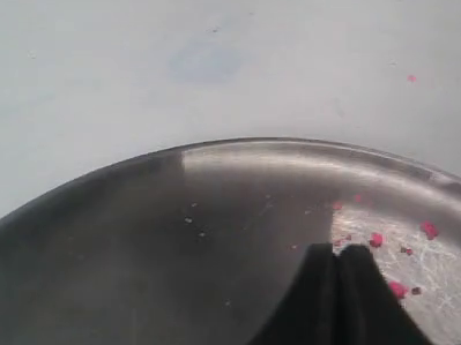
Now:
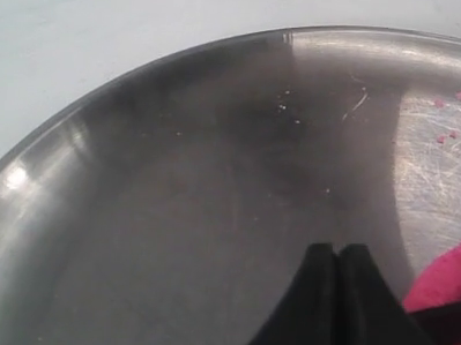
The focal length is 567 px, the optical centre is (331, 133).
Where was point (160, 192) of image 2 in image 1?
[63, 319]
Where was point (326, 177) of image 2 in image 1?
[228, 288]
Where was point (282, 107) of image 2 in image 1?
[188, 221]
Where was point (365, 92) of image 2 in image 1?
[268, 200]
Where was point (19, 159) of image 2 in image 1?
out of view
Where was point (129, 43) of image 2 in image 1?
[37, 164]
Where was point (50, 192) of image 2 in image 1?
out of view
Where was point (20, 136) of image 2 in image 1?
out of view
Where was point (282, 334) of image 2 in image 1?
on the gripper
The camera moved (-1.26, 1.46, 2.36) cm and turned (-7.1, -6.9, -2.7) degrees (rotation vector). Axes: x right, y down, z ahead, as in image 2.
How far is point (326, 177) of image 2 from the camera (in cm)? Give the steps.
Match in image 1: (228, 288)
Lens distortion: small
Corrected for the turn = (228, 288) rotated by (7.1, 6.9, 2.7) degrees = (294, 210)
Parallax in y = 210 - 177 = 33 px
Pixels from centre = 210 - 133 = 77 px
Depth = (focal length * move down - pixels from centre * move ahead) / parallax = (567 * 1.46 - 77 * 2.36) / 33 = (827.82 - 181.72) / 33 = 646.1 / 33 = 19.6 cm
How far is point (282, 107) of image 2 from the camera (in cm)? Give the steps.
Match in image 1: (188, 221)
Lens distortion: small
Corrected for the turn = (188, 221) rotated by (7.1, 6.9, 2.7) degrees = (258, 144)
Parallax in y = 144 - 107 = 37 px
Pixels from centre = 144 - 133 = 11 px
Depth = (focal length * move down - pixels from centre * move ahead) / parallax = (567 * 1.46 - 11 * 2.36) / 37 = (827.82 - 25.96) / 37 = 801.86 / 37 = 21.7 cm
